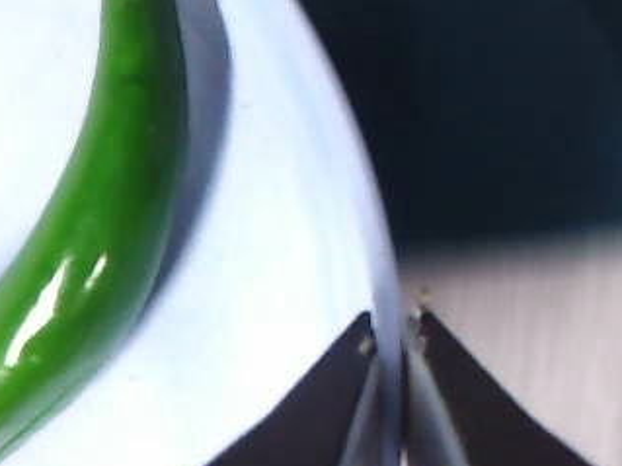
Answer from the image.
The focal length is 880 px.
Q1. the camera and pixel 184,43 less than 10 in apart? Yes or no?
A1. Yes

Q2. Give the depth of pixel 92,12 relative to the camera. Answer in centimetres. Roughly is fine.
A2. It's roughly 16 cm from the lens.

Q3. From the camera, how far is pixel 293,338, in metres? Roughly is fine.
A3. Looks like 0.15 m.

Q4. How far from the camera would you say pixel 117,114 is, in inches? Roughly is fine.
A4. Roughly 6 in.

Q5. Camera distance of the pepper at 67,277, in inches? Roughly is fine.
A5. Around 6 in.

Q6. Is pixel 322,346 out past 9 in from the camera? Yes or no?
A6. No

